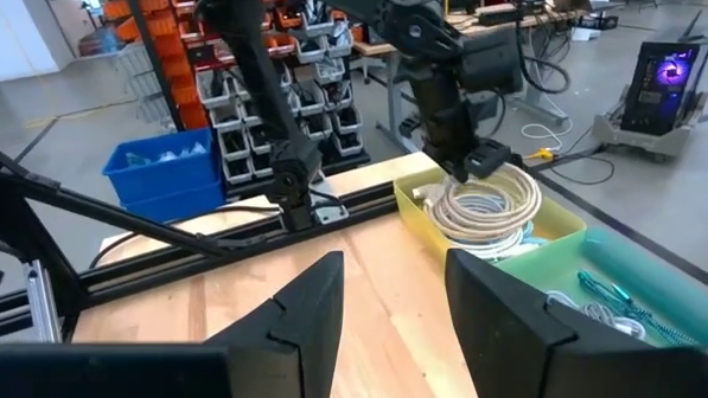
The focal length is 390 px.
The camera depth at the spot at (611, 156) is 95 in.
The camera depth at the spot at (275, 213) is 28 in.
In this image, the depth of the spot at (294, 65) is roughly 86 in.
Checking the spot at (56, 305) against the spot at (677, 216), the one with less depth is the spot at (56, 305).
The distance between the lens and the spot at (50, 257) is 21 in.
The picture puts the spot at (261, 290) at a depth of 23 in.
